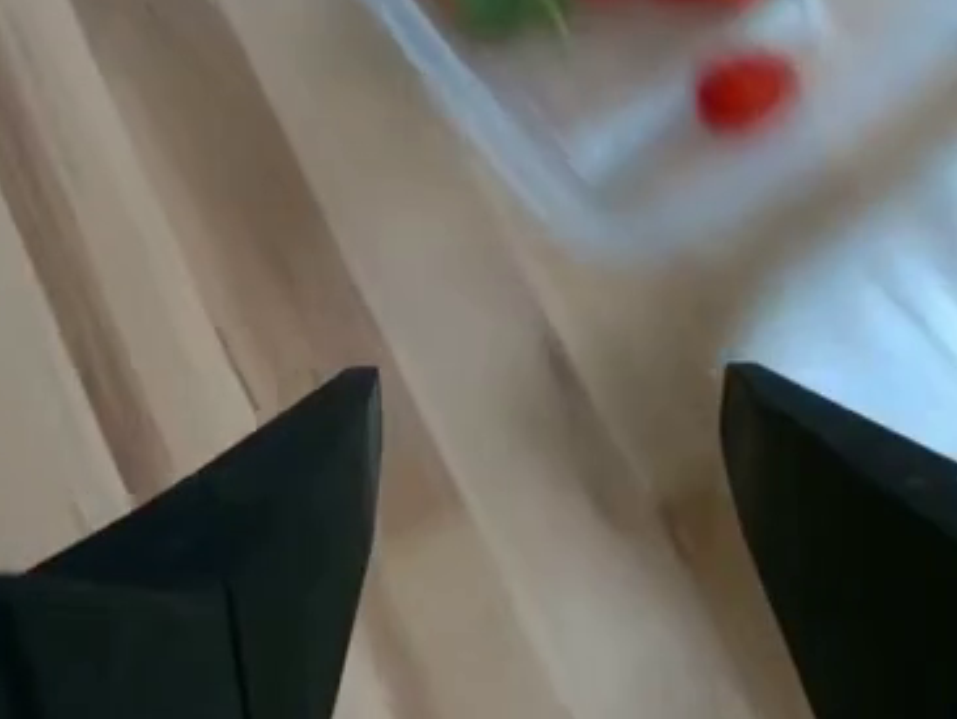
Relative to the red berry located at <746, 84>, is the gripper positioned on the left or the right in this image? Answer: left
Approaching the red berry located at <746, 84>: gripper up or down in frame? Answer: up
